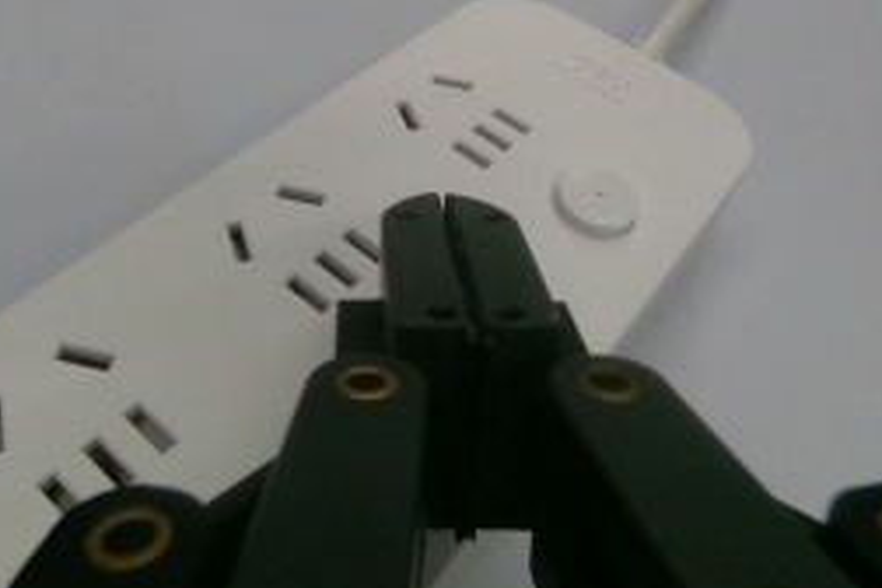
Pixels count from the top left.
With x increasing rightward in the image, would sorting the list [the power strip, the round button at (x=593, y=194)] by ascending x leave it unchanged? Format: JSON
=> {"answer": "yes"}
If the power strip tows the round button at (x=593, y=194) behind it, which way is the pair heading in the image, left or right? Format: JSON
=> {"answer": "left"}
